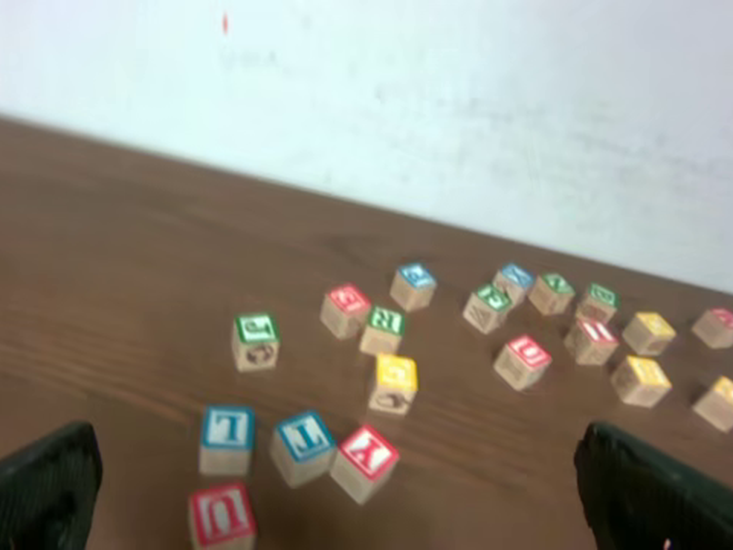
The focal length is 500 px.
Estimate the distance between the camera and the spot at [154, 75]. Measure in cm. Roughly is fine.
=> About 55cm from the camera.
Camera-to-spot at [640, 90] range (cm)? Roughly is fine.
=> 53cm from the camera.
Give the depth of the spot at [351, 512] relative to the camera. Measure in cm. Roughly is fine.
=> It's roughly 32cm from the lens.
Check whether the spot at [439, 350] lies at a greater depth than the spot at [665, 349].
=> No
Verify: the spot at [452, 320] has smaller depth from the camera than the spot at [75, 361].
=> No
